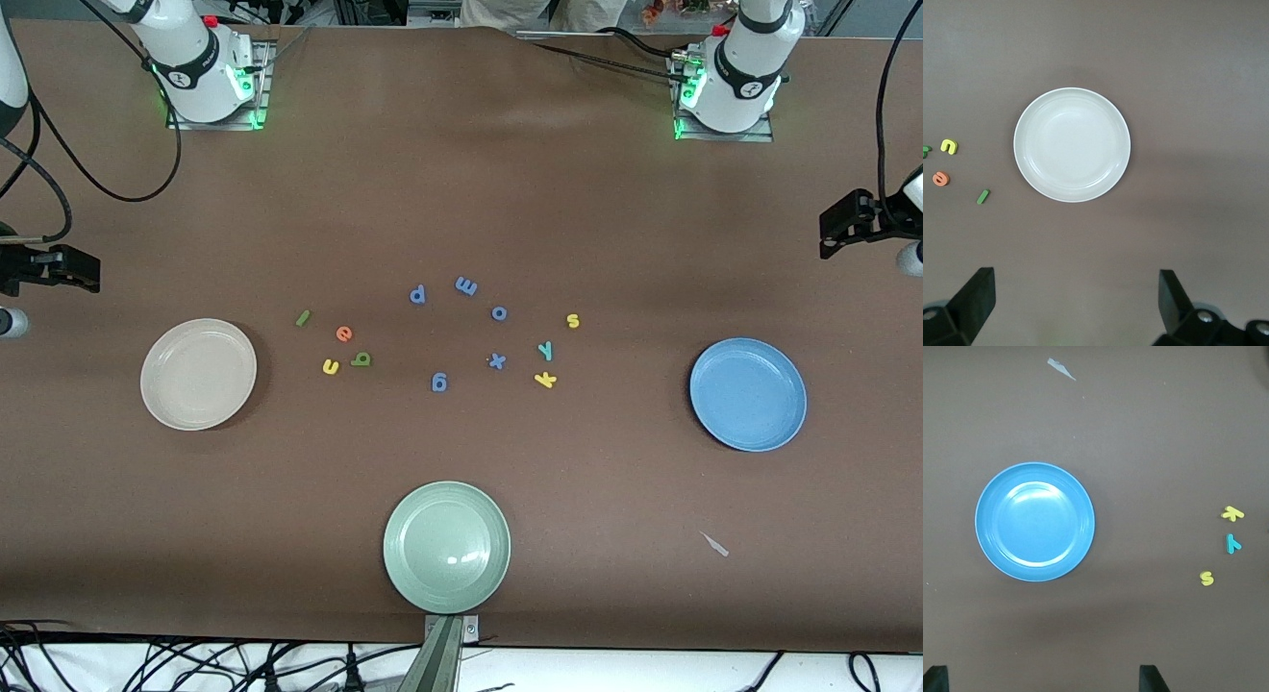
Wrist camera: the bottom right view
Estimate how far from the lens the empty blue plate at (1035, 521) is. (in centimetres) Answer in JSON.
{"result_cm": 54.9}
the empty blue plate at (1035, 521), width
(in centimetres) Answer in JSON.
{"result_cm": 20.1}
